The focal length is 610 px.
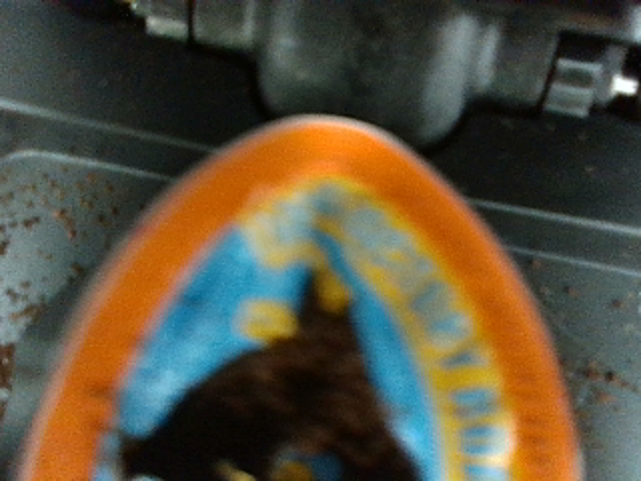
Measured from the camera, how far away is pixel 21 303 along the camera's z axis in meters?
0.070

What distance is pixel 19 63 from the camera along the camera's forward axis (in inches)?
2.62

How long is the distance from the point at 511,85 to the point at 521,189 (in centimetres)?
1.1

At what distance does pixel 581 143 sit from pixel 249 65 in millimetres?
36

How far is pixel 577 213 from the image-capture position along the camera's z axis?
63mm

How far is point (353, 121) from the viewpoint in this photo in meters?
0.063

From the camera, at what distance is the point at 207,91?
0.066 meters

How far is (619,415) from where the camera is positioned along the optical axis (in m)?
0.067

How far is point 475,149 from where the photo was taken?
64 millimetres

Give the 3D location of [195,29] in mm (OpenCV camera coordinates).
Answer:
(-15, -23, 66)

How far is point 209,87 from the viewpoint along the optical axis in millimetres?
66

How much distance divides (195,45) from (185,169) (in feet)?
0.044

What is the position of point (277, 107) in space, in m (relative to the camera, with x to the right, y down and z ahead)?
(-0.006, -0.014, 0.065)

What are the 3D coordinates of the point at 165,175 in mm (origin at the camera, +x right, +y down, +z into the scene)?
(-19, -8, 72)

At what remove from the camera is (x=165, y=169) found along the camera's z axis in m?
0.071

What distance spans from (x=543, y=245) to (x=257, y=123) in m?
0.034

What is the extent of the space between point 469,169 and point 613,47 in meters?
0.020
